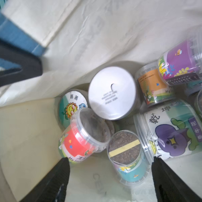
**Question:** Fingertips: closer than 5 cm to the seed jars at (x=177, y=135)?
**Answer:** No

